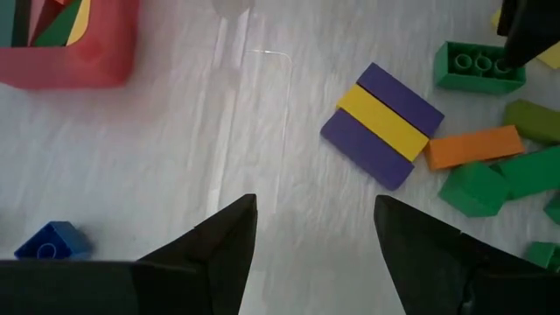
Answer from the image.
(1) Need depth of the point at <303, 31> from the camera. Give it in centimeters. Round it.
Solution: 27 cm
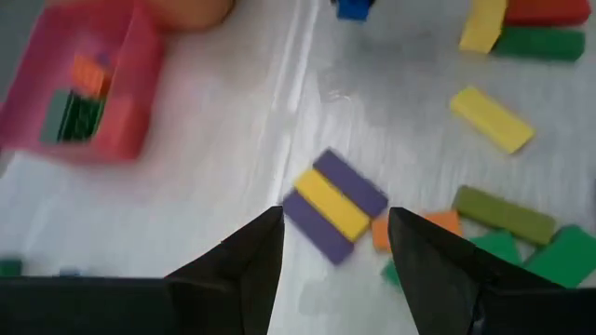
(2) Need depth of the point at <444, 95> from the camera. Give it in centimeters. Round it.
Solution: 31 cm
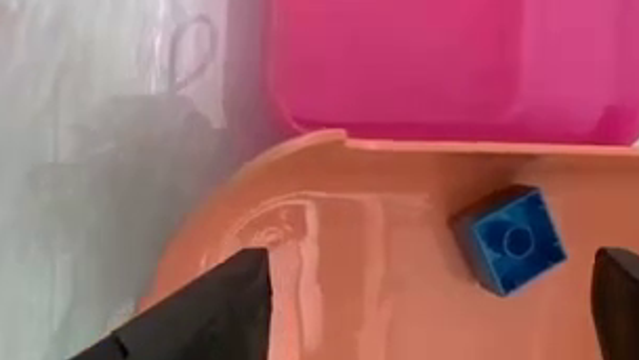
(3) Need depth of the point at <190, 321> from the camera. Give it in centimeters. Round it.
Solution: 8 cm
